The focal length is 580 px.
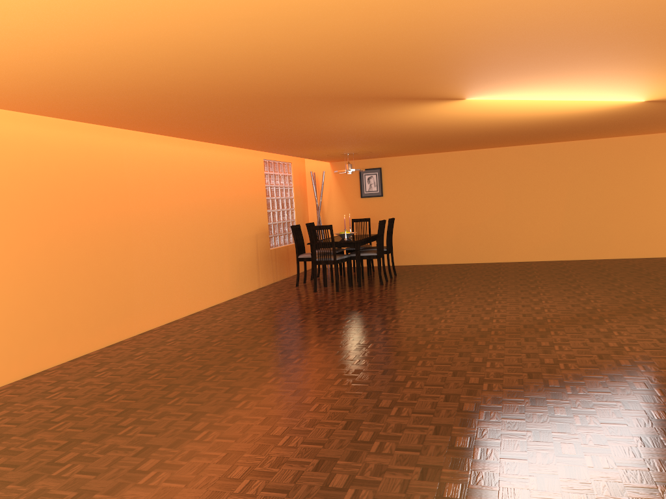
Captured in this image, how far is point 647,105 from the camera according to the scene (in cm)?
499

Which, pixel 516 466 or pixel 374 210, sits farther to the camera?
pixel 374 210

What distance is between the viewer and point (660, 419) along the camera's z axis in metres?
2.55

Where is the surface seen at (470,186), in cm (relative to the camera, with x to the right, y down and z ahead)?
(208, -96, 872)

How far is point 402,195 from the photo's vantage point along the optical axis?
9037 mm

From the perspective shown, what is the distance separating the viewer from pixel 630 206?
8.10 metres

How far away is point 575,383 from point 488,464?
112cm

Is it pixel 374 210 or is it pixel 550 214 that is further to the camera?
pixel 374 210

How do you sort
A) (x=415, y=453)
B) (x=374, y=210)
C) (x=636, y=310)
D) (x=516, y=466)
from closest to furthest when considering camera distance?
(x=516, y=466)
(x=415, y=453)
(x=636, y=310)
(x=374, y=210)

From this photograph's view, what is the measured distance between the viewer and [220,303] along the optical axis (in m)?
6.58

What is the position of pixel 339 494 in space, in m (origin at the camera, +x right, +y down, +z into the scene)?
(0.02, 0.88, 2.08)

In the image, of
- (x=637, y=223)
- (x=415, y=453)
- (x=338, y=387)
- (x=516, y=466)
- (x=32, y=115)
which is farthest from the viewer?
(x=637, y=223)

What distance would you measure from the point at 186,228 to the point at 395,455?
4148 millimetres

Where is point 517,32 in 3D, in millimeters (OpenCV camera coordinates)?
(781, -918, 2442)

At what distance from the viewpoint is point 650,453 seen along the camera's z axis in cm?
224

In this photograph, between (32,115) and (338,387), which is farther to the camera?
(32,115)

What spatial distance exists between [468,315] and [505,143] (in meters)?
3.79

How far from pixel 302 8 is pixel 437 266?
6996mm

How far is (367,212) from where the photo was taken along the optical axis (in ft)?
30.3

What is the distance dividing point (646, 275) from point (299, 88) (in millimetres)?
5105

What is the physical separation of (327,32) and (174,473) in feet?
6.12

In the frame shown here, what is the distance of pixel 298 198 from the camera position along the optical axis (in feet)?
29.8

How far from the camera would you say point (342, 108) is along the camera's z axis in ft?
13.4
